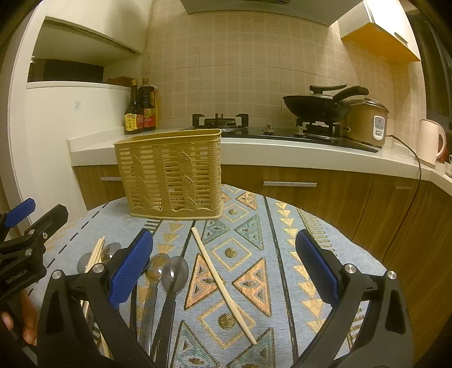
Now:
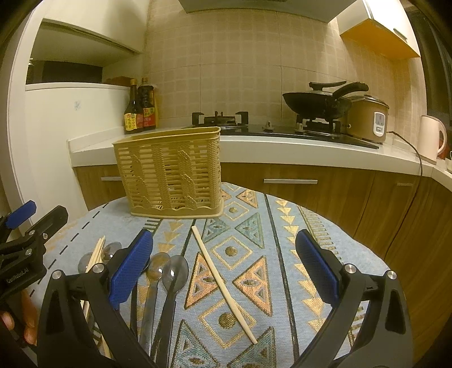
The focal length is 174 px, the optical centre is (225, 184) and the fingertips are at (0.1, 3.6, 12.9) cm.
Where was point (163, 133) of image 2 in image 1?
[164, 134]
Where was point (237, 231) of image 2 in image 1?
[237, 233]
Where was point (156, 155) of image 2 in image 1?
[157, 156]
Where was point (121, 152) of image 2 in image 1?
[121, 152]
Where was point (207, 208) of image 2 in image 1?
[206, 210]
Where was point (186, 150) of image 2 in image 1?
[187, 151]
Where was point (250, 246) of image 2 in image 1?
[249, 248]
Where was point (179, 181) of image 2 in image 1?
[179, 182]
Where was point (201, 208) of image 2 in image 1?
[201, 210]
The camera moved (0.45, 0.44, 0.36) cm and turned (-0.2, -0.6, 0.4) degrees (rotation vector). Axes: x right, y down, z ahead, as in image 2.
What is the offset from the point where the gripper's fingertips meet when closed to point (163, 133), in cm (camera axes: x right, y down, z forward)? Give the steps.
Same point in image 1: (164, 134)
Lens distortion: small
With the camera's turn undone = (164, 134) rotated by (0.2, 0.6, -0.4) degrees = (166, 134)
Shift in x = 166 - 163 = 3 px, too small to triangulate
Depth by eye: about 30.4 cm
Right of the camera: about -11.6 cm
Down from the camera: about -9.6 cm
Offset = (right, down, depth) - fingertips = (-11.6, -9.6, 30.4) - (0.1, 3.6, 12.9) = (-11.7, -13.2, 17.5) cm
Between the fingers? no
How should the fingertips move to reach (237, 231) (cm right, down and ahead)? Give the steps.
Same point in image 1: (237, 233)
Lens distortion: small
With the camera's turn undone = (237, 233) rotated by (0.2, 0.6, -0.4) degrees = (239, 232)
Shift in x = 239 - 237 = 2 px, too small to triangulate
Depth by eye: about 26.4 cm
Right of the camera: about 1.9 cm
Down from the camera: about 7.4 cm
Offset = (right, down, depth) - fingertips = (1.9, 7.4, 26.4) - (0.1, 3.6, 12.9) = (1.8, 3.8, 13.5) cm
Between the fingers? no
